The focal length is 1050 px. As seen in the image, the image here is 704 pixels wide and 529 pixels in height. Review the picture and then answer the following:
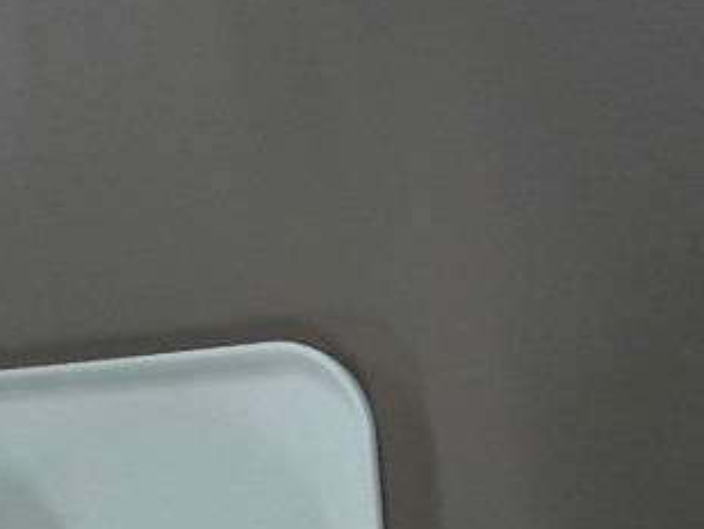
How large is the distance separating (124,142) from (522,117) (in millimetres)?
158

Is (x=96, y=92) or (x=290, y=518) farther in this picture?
(x=96, y=92)

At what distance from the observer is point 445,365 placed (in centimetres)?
35.3

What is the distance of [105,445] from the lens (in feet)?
1.343

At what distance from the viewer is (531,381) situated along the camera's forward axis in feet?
1.115

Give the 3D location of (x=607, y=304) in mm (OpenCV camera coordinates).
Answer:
(81, 13, 329)

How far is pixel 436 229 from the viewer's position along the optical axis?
355mm

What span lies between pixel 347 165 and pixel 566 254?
8.4 centimetres

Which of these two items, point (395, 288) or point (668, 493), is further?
point (395, 288)

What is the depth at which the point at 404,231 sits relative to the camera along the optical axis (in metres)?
0.360

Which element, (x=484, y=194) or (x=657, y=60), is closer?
(x=657, y=60)

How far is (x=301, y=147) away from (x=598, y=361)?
12.9cm

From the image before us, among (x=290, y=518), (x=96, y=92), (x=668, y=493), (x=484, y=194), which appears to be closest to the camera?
(x=668, y=493)

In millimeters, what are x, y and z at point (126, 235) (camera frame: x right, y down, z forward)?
(-84, -11, 409)

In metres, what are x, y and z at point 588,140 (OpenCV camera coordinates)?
(0.076, -0.040, 0.333)

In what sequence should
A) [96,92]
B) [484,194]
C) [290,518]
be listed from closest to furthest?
[484,194] → [290,518] → [96,92]

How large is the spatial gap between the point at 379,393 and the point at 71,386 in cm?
12.7

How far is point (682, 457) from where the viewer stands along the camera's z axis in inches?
12.55

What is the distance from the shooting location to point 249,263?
1.267 ft

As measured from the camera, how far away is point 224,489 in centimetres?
38.7

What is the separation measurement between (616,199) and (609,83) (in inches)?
1.48

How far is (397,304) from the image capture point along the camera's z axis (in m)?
0.361

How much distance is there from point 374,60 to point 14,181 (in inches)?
6.30
